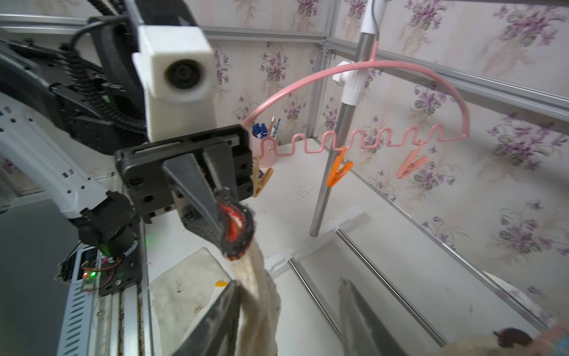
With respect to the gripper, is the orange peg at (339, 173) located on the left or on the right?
right
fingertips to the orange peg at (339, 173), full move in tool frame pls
94mm to the right, 69mm down, 268mm forward
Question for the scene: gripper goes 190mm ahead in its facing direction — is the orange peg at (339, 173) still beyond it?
yes
